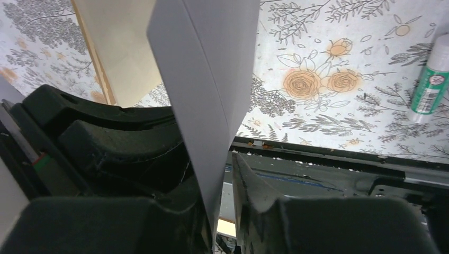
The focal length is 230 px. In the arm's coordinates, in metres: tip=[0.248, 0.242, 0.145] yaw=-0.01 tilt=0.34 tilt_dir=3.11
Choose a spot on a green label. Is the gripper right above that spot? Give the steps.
Green label: pixel (434, 83)
Going straight down, the gripper lands at: (271, 48)
Gap right in the picture: about 0.141 m
Gap up in the picture: about 0.004 m
Picture right, in the arm's axes = (cos(yaw), sin(yaw)) = (cos(-0.01), sin(-0.01)) = (1.000, -0.010)
Picture up, in the arm's axes = (-sin(yaw), cos(yaw)) = (0.010, 1.000)
Move = gap right * picture right + gap up * picture up = 0.141 * (1.000, -0.010) + 0.004 * (0.010, 1.000) = (0.141, 0.003) m
Goal = tip + move = (0.248, 0.242) + (0.141, 0.003) = (0.389, 0.245) m
Distance to move = sqrt(0.141^2 + 0.003^2) = 0.141 m
Lined up (within 0.02 m)? 0.141 >= 0.02, so no
